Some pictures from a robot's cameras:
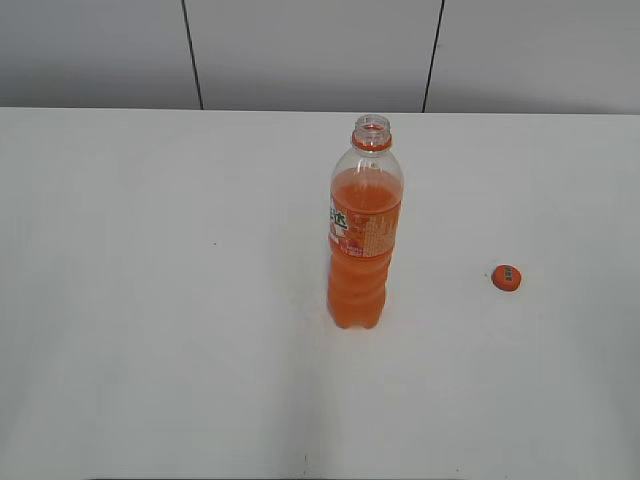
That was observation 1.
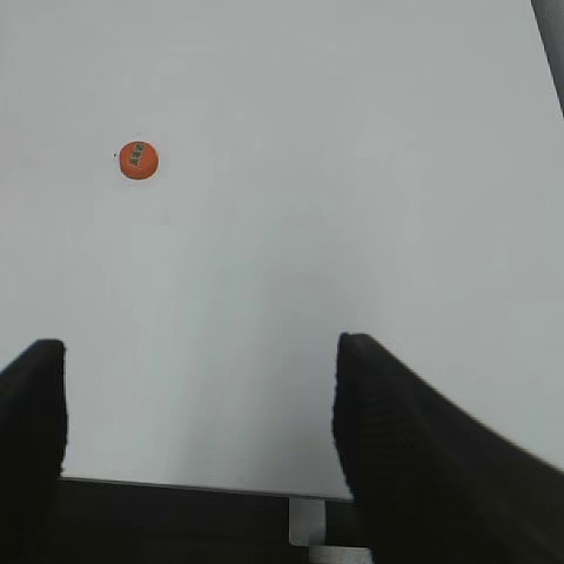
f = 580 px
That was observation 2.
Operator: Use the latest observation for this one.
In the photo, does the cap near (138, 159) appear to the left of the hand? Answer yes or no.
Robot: yes
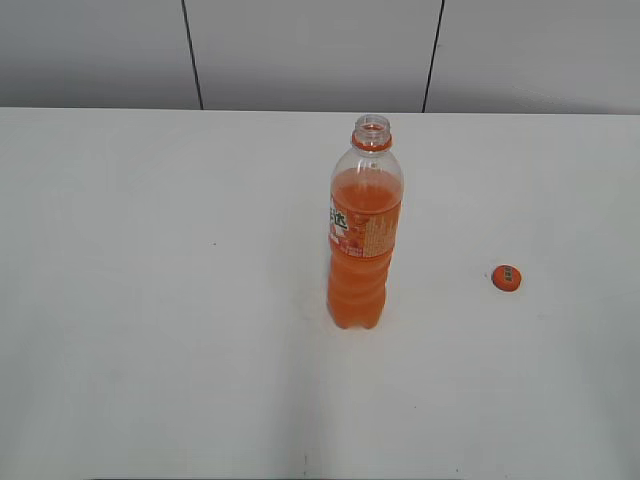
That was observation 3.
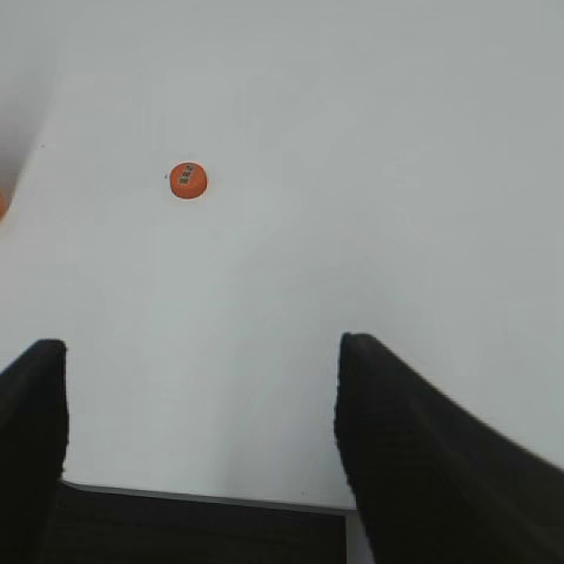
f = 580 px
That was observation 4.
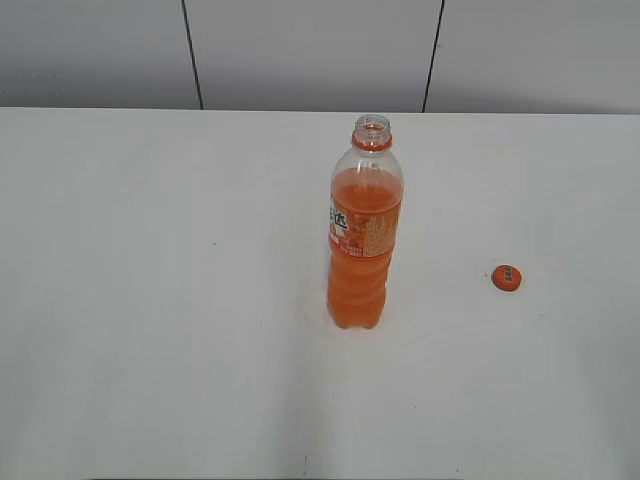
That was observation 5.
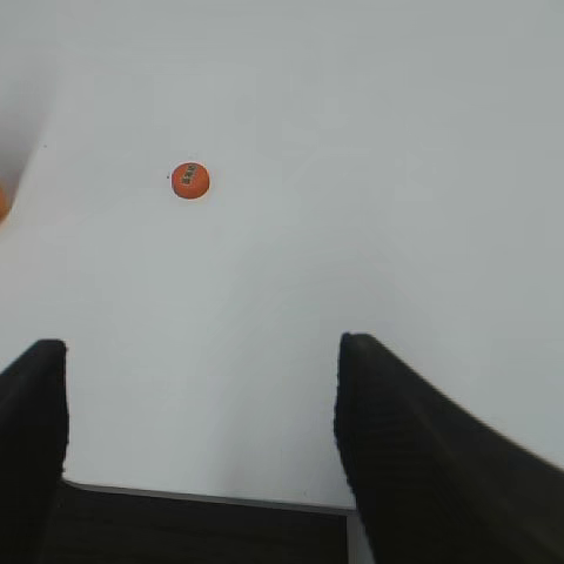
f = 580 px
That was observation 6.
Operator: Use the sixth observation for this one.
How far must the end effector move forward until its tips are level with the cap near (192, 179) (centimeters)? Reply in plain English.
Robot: Along where the gripper points, the separation between its tips and the cap near (192, 179) is 33.2 centimetres.
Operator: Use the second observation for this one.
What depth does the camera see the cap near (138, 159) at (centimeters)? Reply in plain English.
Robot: The cap near (138, 159) sits 43.8 centimetres from the camera.
